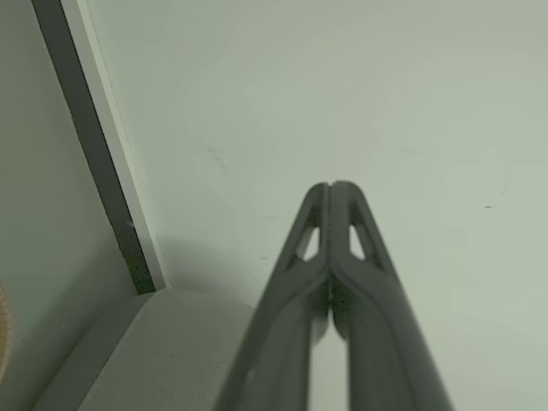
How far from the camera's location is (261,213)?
79.5 centimetres

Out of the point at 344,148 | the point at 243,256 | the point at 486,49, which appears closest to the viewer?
the point at 486,49

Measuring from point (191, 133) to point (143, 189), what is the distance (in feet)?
0.511

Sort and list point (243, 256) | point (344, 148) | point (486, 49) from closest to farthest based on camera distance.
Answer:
point (486, 49) → point (344, 148) → point (243, 256)

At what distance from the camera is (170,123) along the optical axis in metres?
0.721

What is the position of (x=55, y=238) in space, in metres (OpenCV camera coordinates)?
(-0.315, 0.047, 0.731)

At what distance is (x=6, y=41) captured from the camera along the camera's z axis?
1.976 ft

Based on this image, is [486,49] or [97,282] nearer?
[486,49]

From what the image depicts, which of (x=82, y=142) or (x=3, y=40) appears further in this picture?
(x=82, y=142)

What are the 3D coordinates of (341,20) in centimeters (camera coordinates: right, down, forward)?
(8.0, -22.2, 56.2)

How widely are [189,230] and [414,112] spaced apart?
44.6 cm

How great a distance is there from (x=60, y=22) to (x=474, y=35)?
1.700ft

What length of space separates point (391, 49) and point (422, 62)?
0.136 ft

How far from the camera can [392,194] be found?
673 millimetres

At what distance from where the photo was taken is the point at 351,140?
665 mm

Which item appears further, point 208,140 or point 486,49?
point 208,140

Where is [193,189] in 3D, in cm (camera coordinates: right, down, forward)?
(-13.0, -2.8, 80.3)

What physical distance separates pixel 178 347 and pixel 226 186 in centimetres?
25.9

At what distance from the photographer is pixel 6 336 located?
45.5cm

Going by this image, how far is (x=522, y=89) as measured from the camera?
0.553 meters

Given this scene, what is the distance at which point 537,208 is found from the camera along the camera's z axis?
0.604 meters

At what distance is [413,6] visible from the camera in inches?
20.97

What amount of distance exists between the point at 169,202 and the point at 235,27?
347mm
